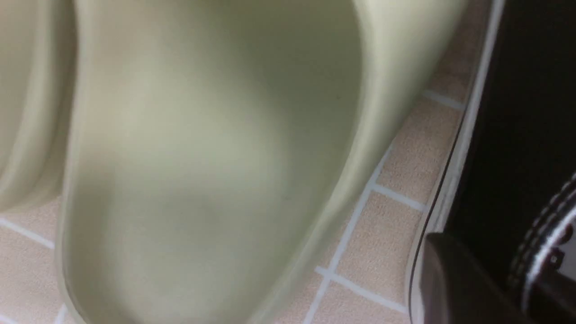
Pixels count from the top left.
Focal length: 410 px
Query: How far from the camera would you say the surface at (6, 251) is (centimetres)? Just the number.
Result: 18.4
